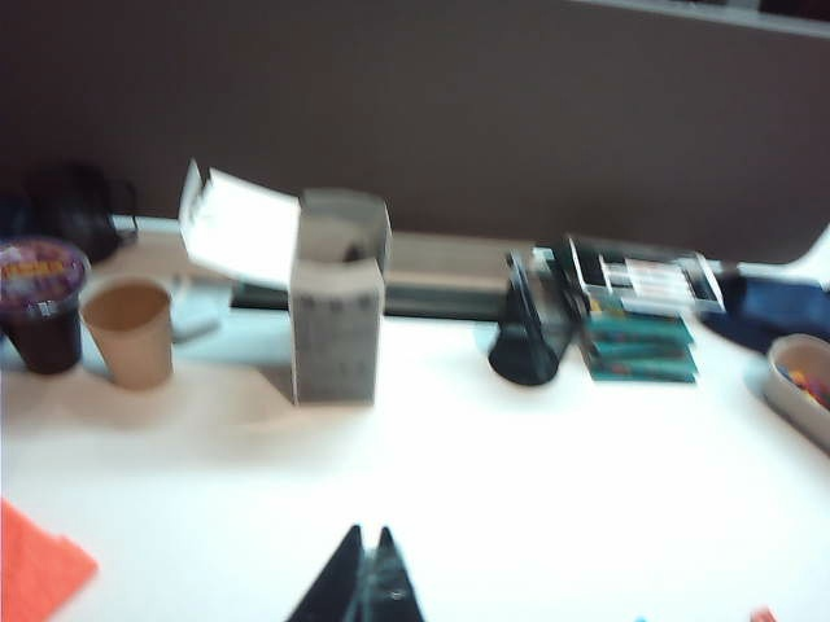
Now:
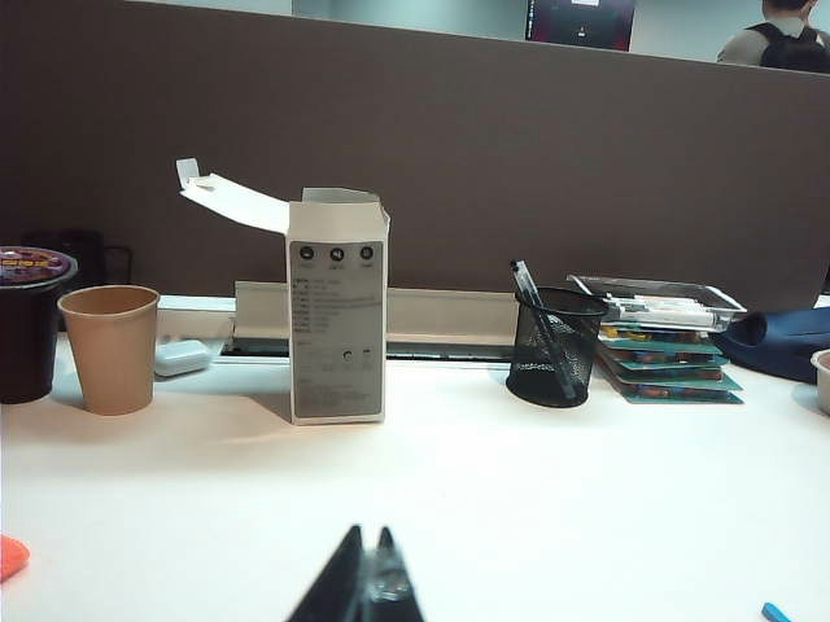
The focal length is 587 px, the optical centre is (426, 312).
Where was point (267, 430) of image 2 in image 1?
[275, 413]
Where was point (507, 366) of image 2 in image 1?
[493, 327]
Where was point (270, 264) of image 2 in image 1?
hidden
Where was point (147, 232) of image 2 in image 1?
[147, 167]
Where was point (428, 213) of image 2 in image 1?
[433, 162]
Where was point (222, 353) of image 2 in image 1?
[231, 304]
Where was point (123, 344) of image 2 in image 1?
[144, 348]
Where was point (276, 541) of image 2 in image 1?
[284, 548]
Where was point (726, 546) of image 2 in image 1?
[631, 561]
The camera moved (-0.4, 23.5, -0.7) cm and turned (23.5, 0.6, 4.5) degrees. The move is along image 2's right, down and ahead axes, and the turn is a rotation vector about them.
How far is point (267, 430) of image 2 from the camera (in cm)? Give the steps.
Match in image 1: (275, 413)
Lens distortion: small
With the camera's turn undone = (275, 413) rotated by (-23.5, -0.6, -4.5) degrees = (261, 713)
Shift in y = 713 - 430 = 283 px
Pixels from centre = 713 - 312 = 401 px
Depth = (focal length * move down - pixels from centre * move ahead) / shift = (587 * 23.5 - 401 * (-0.7)) / 283 = (13794.5 - (-280.7)) / 283 = 14075.2 / 283 = 49.7 cm
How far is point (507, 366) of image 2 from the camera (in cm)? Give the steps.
Match in image 1: (493, 327)
Lens distortion: small
With the camera's turn undone = (493, 327) rotated by (-23.5, -0.6, -4.5) degrees = (504, 579)
Shift in y = 579 - 366 = 213 px
Pixels from centre = 579 - 312 = 267 px
Depth = (focal length * move down - pixels from centre * move ahead) / shift = (587 * 23.5 - 267 * (-0.7)) / 213 = (13794.5 - (-186.9)) / 213 = 13981.4 / 213 = 65.6 cm
